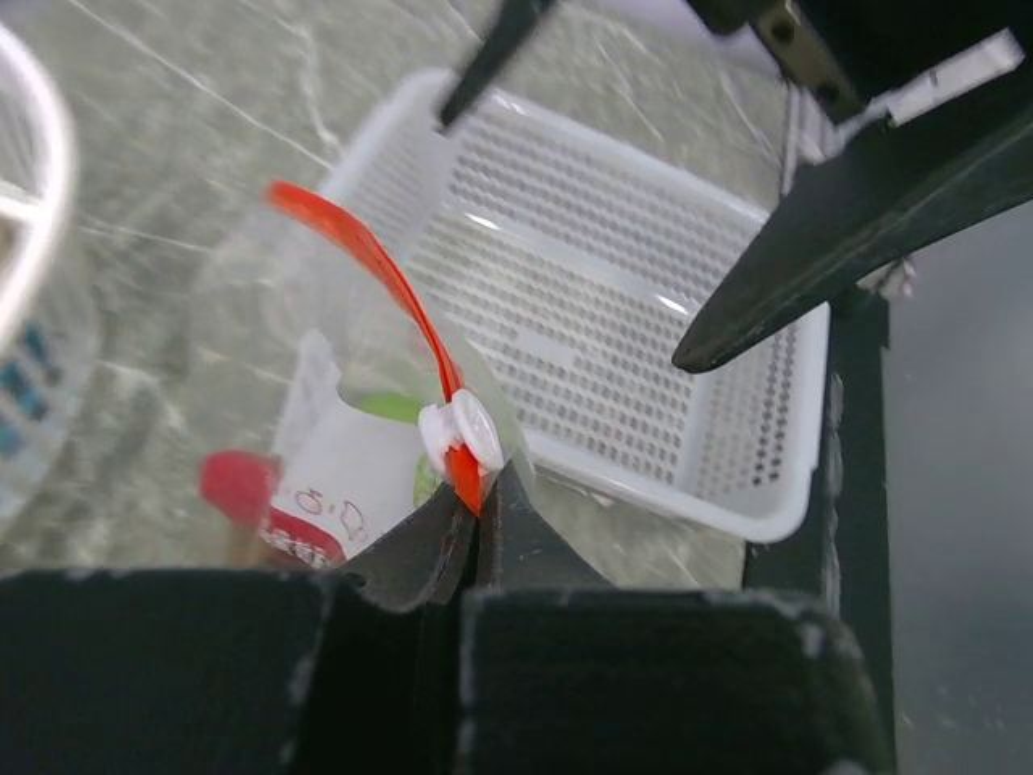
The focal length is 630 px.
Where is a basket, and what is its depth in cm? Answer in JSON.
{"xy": [572, 251], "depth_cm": 54.8}
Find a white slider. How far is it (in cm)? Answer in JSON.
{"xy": [457, 423], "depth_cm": 11.6}
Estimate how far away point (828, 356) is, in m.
0.580
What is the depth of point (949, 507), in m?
0.541
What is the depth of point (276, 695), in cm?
3.1
